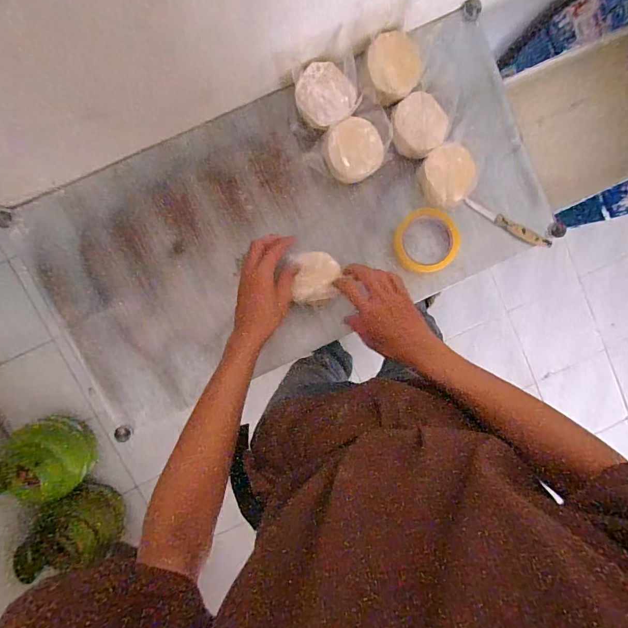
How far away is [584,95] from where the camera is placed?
69.2 centimetres

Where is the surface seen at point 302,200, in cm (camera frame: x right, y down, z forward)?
(-1.7, -18.0, 63.1)

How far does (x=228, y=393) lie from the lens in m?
0.465

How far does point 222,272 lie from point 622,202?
2.539 feet

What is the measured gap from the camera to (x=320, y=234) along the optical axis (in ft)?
2.092

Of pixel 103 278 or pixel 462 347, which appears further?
pixel 462 347

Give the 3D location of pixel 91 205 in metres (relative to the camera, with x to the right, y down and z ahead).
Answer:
(-0.333, -0.163, 0.615)

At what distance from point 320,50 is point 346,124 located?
0.098m

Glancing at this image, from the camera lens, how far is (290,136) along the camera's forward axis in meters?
0.611

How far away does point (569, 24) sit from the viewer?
0.713 metres

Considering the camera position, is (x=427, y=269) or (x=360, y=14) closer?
(x=360, y=14)

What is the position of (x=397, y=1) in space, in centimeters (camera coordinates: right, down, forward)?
(11.0, -40.9, 51.8)

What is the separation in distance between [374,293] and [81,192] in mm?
460

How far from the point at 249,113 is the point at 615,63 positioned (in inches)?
24.35

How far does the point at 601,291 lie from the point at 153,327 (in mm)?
1691

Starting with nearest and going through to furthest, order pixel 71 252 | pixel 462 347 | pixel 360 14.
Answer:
pixel 360 14
pixel 71 252
pixel 462 347

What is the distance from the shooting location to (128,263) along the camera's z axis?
634 millimetres

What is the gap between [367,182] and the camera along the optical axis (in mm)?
617

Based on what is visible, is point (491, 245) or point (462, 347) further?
point (462, 347)

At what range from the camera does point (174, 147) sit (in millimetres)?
609

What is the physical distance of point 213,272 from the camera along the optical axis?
2.093ft

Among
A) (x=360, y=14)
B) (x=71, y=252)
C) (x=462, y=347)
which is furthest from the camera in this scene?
(x=462, y=347)

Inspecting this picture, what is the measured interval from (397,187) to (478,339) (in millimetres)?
1074
